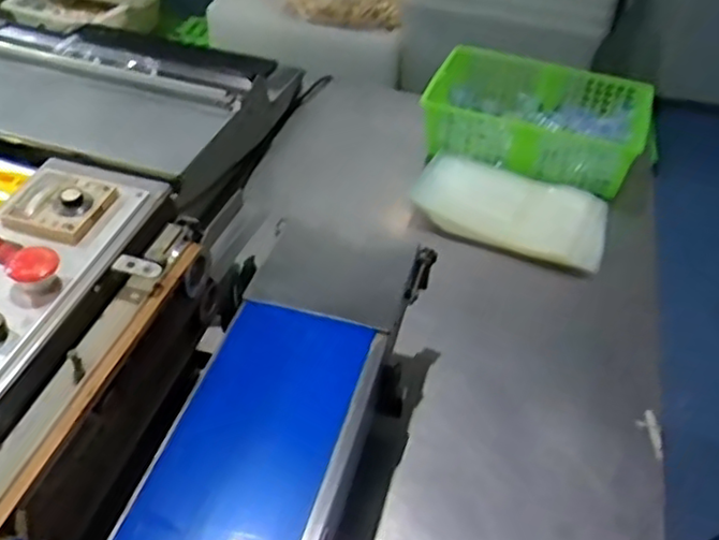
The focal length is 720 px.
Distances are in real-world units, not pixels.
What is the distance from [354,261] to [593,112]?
57.2 centimetres

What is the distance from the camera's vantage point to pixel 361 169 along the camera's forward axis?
4.161 ft

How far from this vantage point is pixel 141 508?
0.748 m

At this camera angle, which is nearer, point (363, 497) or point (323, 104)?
point (363, 497)

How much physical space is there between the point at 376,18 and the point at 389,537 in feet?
7.779

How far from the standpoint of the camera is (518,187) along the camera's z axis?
1.120 m

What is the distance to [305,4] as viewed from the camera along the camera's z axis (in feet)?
8.653

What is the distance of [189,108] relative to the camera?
1.092 m

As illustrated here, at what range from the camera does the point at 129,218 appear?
0.646 meters

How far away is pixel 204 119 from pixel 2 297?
601mm

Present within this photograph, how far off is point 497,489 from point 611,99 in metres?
0.723

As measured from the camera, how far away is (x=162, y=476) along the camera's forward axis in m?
0.750

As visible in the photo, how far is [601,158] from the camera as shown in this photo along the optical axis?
1128 mm

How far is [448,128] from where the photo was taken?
115.4 cm

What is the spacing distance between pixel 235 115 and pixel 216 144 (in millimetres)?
59

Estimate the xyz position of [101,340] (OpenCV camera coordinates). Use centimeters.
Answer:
(-20.6, 5.6, 57.3)

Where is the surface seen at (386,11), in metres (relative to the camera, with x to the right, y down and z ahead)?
(0.103, -0.972, 2.713)

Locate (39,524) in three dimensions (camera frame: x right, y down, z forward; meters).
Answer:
(-0.230, 0.183, 0.516)

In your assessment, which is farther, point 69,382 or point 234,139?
point 234,139

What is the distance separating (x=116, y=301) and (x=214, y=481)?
25.4 cm

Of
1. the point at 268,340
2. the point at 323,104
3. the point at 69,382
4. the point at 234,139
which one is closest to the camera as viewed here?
the point at 69,382

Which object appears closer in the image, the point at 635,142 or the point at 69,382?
the point at 69,382

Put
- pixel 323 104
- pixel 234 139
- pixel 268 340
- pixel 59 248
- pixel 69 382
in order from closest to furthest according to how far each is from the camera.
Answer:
pixel 69 382
pixel 59 248
pixel 268 340
pixel 234 139
pixel 323 104
